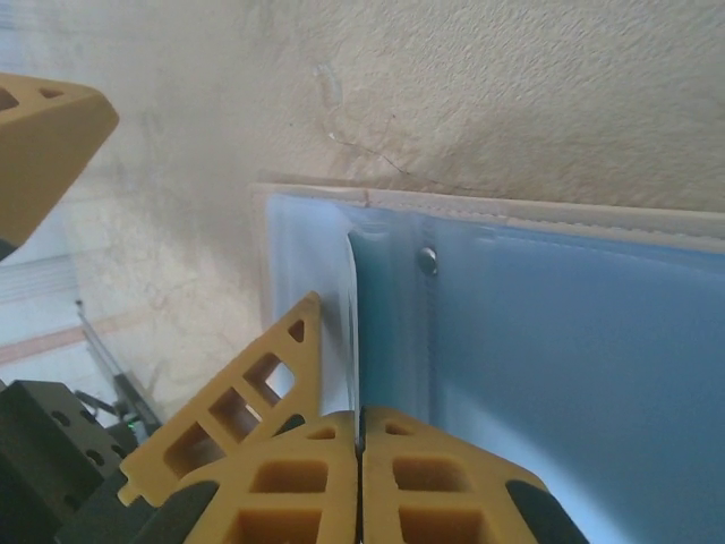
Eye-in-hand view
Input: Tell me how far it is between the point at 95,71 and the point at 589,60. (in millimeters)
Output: 316
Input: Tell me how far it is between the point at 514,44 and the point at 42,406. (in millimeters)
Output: 153
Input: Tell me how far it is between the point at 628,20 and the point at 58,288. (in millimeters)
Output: 733
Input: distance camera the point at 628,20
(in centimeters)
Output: 6.8
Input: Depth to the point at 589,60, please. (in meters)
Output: 0.073
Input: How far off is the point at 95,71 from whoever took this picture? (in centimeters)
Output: 28.9
